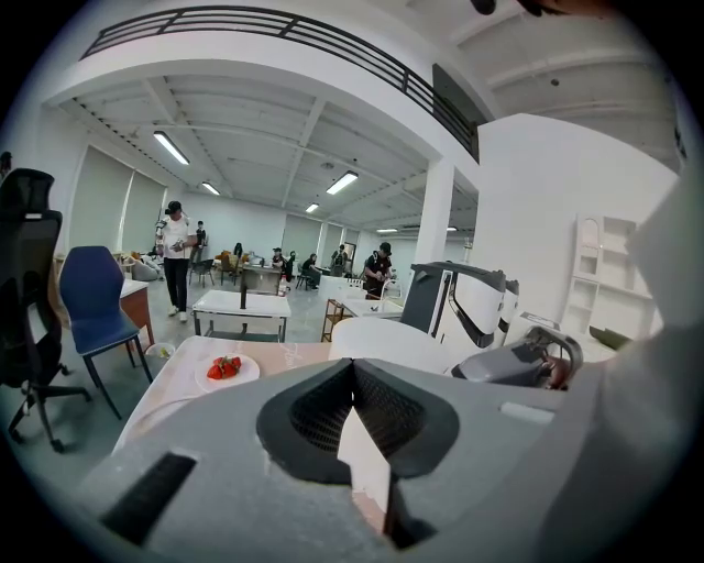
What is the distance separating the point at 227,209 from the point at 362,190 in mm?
4359

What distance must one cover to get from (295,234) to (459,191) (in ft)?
14.720

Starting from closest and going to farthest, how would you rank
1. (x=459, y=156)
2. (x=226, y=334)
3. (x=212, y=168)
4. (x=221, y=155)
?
(x=226, y=334), (x=459, y=156), (x=221, y=155), (x=212, y=168)

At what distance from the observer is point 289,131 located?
1.811m

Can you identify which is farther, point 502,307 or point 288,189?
point 288,189

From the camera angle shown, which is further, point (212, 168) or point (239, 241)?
point (239, 241)

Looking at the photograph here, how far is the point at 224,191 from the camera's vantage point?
402.8 centimetres

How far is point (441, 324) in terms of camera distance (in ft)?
3.431

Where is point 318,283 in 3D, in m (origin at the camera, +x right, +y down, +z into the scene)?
(-1.038, 0.131, 4.998)

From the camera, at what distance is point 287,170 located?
3.077 m

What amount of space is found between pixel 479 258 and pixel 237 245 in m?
6.174

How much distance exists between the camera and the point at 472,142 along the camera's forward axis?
2040 mm

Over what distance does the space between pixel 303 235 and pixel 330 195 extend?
1541 mm

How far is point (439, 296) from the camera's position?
1092 millimetres

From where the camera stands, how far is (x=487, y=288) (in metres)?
0.878

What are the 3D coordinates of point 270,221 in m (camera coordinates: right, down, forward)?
(-2.684, -1.871, 4.937)

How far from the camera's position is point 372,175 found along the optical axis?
2.553 metres
